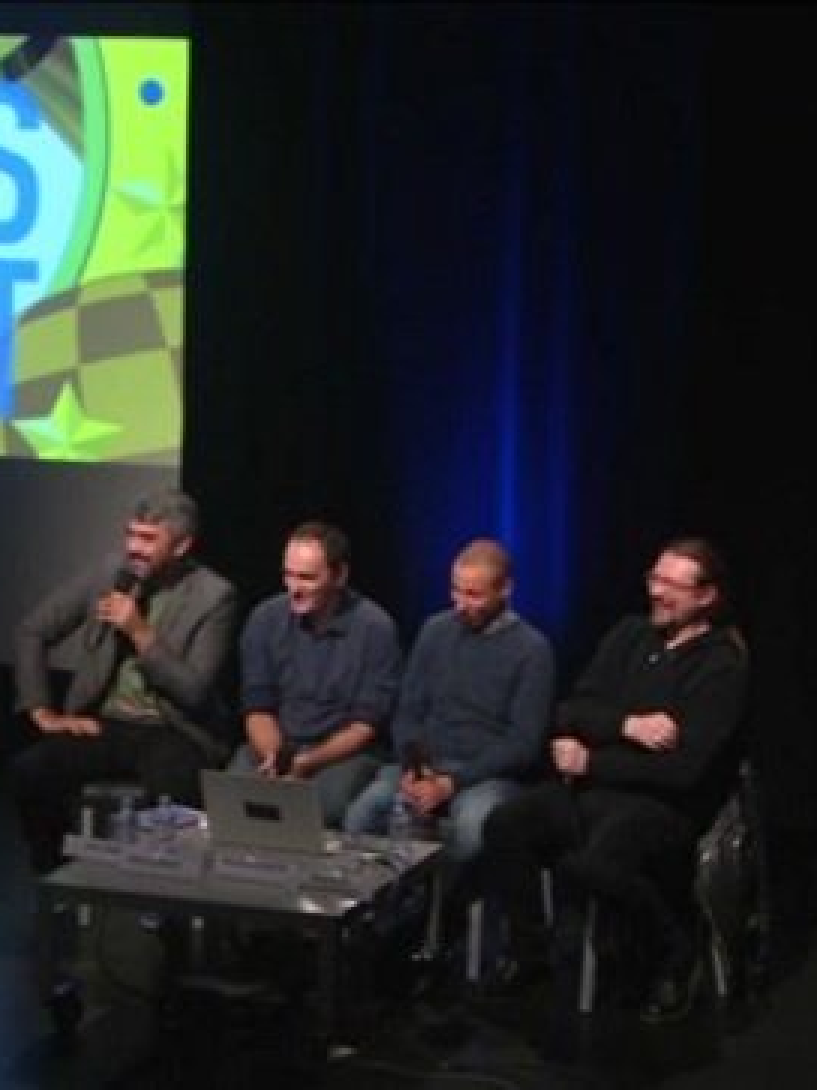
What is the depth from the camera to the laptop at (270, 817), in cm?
562.5
